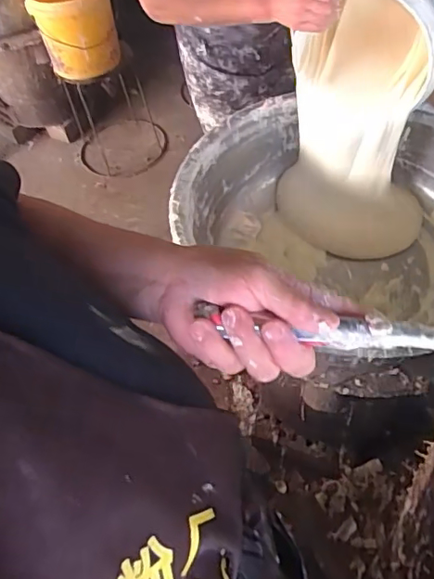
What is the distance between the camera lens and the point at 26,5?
1.532 metres

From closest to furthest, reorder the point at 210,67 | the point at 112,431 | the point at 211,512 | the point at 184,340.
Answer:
the point at 112,431 → the point at 211,512 → the point at 184,340 → the point at 210,67

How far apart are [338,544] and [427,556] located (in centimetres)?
42.6

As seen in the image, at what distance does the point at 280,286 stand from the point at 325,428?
92.7 centimetres

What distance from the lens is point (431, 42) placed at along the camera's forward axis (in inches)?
30.69

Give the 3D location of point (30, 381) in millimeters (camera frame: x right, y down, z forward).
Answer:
(-84, 40, 247)

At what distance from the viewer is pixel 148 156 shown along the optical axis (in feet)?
6.767

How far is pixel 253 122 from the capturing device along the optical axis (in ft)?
3.301

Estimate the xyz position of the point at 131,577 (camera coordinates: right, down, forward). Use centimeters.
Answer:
(-4.0, 13.4, 27.0)

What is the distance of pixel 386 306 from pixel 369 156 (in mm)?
281

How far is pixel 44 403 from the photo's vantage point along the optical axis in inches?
9.87

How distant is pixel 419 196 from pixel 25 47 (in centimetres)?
144.8

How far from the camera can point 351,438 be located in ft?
3.818

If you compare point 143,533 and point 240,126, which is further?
point 240,126

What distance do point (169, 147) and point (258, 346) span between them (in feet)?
5.982

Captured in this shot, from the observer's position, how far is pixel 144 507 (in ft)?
0.912

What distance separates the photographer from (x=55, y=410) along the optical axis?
25.4 centimetres

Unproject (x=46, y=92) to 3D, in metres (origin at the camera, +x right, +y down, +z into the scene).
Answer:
(-0.635, -0.738, 1.932)

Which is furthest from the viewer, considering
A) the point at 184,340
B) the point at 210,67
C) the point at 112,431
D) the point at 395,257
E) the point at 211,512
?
the point at 210,67

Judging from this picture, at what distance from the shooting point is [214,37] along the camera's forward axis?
107.5 centimetres

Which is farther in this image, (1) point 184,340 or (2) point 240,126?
(2) point 240,126

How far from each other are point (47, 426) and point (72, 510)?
0.038 m
